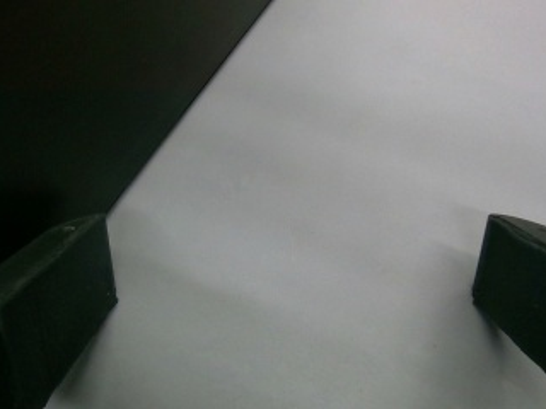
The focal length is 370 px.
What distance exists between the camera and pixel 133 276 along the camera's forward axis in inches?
3.24

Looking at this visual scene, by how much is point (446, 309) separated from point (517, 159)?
2.37 inches

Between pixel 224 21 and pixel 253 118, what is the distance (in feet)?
0.107

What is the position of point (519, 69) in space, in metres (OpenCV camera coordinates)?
(0.087, -0.048, 0.133)

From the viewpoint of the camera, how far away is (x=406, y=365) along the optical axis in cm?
8.7

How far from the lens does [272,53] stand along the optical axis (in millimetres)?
131

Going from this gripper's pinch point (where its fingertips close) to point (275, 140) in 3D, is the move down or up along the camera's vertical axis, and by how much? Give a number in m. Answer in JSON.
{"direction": "up", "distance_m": 0.026}

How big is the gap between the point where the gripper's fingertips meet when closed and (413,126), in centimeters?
5.0

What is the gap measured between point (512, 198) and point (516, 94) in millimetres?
42

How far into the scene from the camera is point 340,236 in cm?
10.0

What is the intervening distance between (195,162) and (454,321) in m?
0.077

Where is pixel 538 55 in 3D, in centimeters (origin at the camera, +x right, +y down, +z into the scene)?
(9.6, -5.4, 13.7)

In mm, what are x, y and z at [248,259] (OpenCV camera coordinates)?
(-6, 14, 95)

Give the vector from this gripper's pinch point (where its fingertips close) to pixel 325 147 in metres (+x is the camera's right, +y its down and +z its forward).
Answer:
(0.010, -0.024, 0.000)

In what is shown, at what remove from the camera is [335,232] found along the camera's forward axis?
10.1 cm

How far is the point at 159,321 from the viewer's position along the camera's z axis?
0.087 metres

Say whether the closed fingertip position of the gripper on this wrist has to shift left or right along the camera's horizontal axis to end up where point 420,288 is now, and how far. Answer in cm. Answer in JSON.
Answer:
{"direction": "right", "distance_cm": 3.2}

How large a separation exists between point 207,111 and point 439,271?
0.262 feet

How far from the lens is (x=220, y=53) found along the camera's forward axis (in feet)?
0.402

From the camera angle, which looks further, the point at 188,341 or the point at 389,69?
the point at 389,69

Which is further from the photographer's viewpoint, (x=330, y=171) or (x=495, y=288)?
(x=330, y=171)

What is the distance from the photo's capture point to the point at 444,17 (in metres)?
0.144

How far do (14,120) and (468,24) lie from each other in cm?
15.4

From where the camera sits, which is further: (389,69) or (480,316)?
(389,69)

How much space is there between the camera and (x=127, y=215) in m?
0.097
